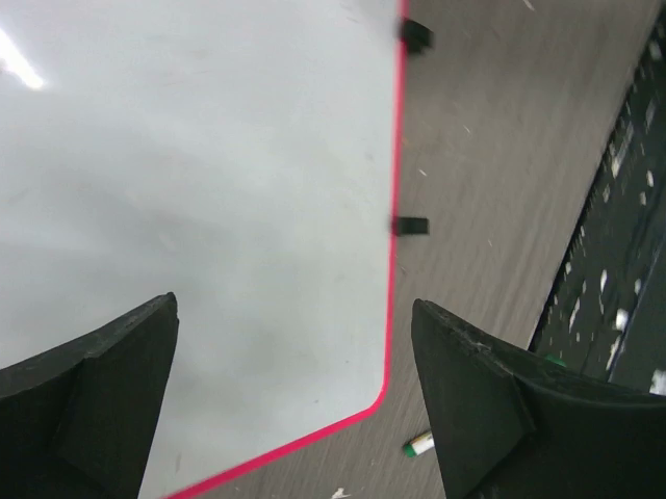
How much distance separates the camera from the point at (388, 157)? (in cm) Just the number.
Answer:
32.7
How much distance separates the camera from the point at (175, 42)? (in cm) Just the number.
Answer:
21.0
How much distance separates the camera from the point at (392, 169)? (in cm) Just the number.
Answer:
33.4
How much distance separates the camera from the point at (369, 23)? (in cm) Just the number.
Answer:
30.1
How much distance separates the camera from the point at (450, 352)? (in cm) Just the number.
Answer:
11.4
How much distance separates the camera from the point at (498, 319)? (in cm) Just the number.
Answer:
36.9
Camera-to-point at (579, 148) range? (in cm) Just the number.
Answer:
37.1
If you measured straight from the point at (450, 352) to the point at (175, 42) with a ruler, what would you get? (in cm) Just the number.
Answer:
18.9
